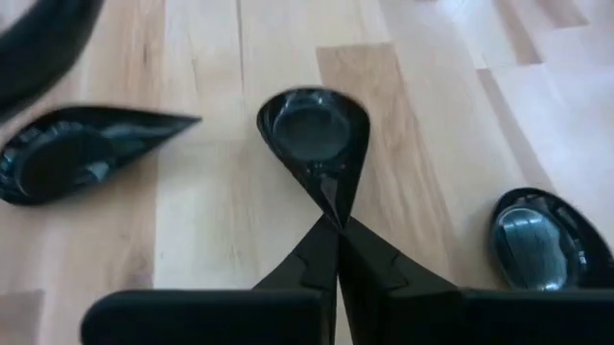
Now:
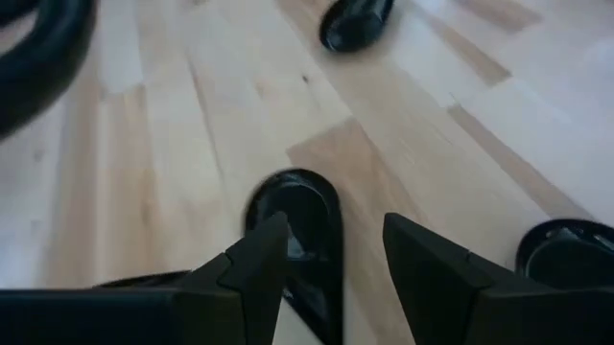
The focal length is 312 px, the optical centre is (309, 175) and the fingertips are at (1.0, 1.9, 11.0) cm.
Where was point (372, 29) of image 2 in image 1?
out of view
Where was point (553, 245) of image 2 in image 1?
[522, 207]
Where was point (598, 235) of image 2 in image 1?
[560, 208]
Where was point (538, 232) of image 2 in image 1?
[517, 194]
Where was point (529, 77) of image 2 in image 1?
[555, 68]
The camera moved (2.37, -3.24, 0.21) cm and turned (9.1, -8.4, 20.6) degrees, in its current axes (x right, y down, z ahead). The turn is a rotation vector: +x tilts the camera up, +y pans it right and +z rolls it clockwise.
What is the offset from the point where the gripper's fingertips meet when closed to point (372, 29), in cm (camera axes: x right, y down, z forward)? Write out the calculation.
Same point in image 1: out of view, so can't triangulate
Depth ≈ 21.3 cm
Right of the camera ≈ 4.4 cm
Down from the camera ≈ -10.1 cm
Offset = (right, down, depth) - fingertips = (4.4, -10.1, 21.3) - (1.0, 1.9, 11.0) = (3.4, -12.0, 10.3) cm
Between the fingers? no
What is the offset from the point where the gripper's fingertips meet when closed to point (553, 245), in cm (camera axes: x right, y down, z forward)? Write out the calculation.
Same point in image 1: (522, 207)
Lens distortion: small
Corrected for the turn = (522, 207) rotated by (-9.1, 8.4, -20.6) degrees = (606, 167)
Disparity in y = 167 - 245 = -78 px
Pixels from centre = 167 - 175 = -8 px
Depth = (focal length × move down - pixels from centre × move ahead) / disparity = (312 × (-3.24) - (-8) × 0.21) / (-78) = (-1010.88 - (-1.68)) / (-78) = -1009.2 / (-78) = 12.9 cm
Right of the camera ≈ 10.2 cm
Down from the camera ≈ 3.0 cm
Offset = (right, down, depth) - fingertips = (10.2, 3.0, 12.9) - (1.0, 1.9, 11.0) = (9.2, 1.1, 1.9) cm
Between the fingers? no
